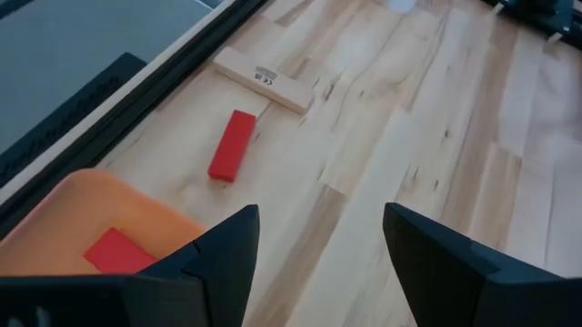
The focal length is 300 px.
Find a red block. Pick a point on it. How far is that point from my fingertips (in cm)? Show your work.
Where the fingertips would meet: pixel (321, 218), depth ≈ 11.0 cm
Red block: pixel (229, 154), depth ≈ 29.0 cm
Forward = object depth − fingertip depth = 29.0 − 11.0 = 18.0 cm
Right of the fingertips ≈ -7.3 cm
Down from the fingertips ≈ -3.1 cm
Distance = √(forward² + right² + down²) = √(18.0² + (-7.3)² + (-3.1)²) = 19.7 cm
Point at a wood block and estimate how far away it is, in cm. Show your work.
Location: (271, 84)
Opposite edges: (216, 56), (310, 102)
Size in pixels = √((310 − 216)² + (102 − 56)²) = 105 px
Real size ≈ 12.2 cm
Depth = focal length × real size / size in pixels = 300 × 12.2 / 105 = 34.9 cm
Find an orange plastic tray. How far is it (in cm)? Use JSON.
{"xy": [92, 204], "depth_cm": 23.3}
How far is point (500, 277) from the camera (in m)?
0.06
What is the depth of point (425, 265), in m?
0.08
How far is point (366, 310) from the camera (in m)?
0.27
